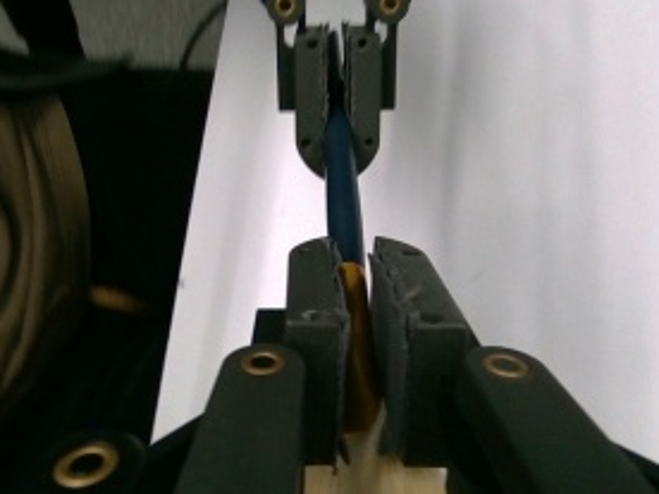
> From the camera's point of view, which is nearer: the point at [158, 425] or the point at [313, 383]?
The point at [313, 383].
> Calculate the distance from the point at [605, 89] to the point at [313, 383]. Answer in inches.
Approximately 10.4 inches.
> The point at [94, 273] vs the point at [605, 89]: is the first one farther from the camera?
Yep.
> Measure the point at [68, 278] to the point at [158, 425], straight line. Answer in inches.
Approximately 6.4 inches.
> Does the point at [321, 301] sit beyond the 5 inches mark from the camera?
Nope.
